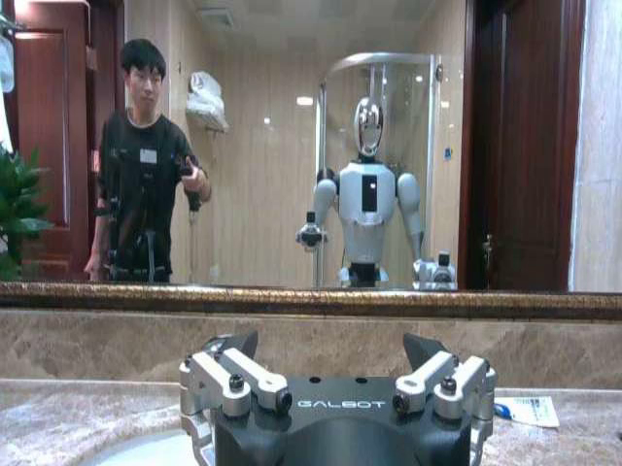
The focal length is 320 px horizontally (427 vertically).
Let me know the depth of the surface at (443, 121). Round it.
Approx. 91 in

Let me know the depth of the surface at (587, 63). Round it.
Approx. 50 in

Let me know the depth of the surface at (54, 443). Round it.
Approx. 19 in

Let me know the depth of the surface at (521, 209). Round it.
Approx. 64 in

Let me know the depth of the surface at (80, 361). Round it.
Approx. 25 in

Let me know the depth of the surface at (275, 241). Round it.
Approx. 120 in

